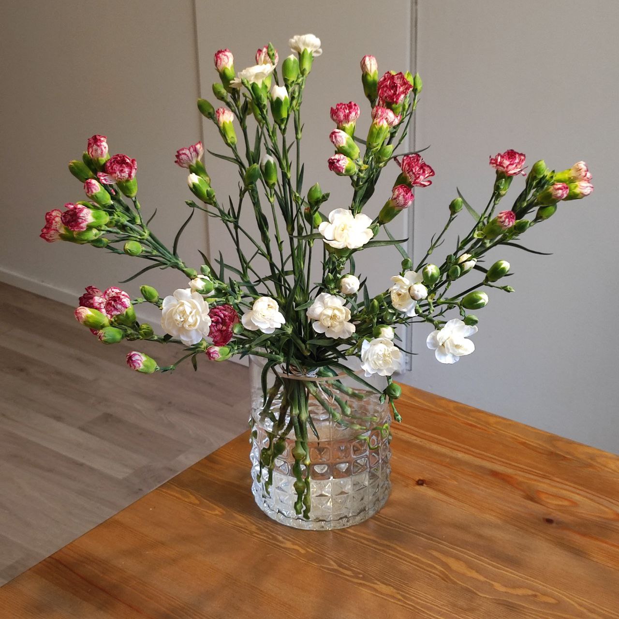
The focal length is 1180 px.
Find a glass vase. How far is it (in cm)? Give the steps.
Location: (327, 455)
Endpoints: (261, 358), (353, 523)
Size in the image = √((353 − 261)² + (523 − 358)²) = 189 px
Actual size ≈ 18.7 cm
Distance = focal length × actual size / size in the image = 1180 × 18.7 / 189 = 116.8 cm
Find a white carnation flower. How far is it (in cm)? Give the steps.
Location: (185, 316)
Endpoints: (174, 291), (197, 342)
Size in the image = √((197 − 174)² + (342 − 291)²) = 56 px
Actual size ≈ 4.7 cm
Distance = focal length × actual size / size in the image = 1180 × 4.7 / 56 = 99.0 cm
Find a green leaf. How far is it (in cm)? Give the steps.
Location: (526, 249)
Endpoints: (500, 243), (552, 255)
Size in the image = √((552 − 500)² + (255 − 243)²) = 53 px
Actual size ≈ 4.4 cm
Distance = focal length × actual size / size in the image = 1180 × 4.4 / 53 = 98.0 cm
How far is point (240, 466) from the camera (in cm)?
130.2
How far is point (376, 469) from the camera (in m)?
1.187
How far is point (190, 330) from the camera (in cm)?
96.9
